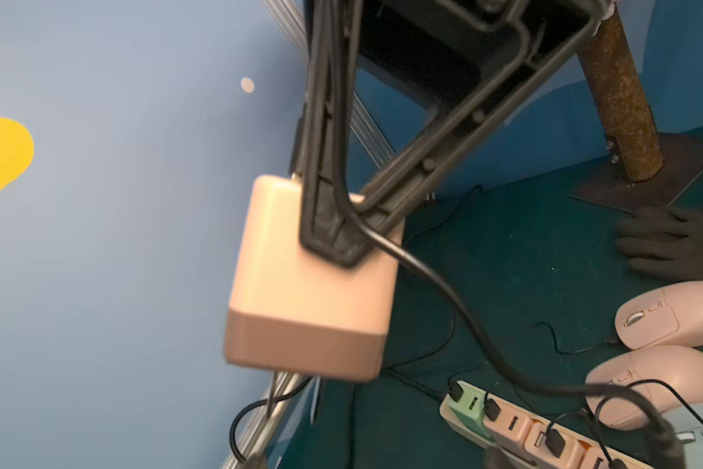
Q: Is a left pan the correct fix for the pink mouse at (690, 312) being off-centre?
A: no
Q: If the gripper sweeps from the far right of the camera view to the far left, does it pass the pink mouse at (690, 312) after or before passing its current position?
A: before
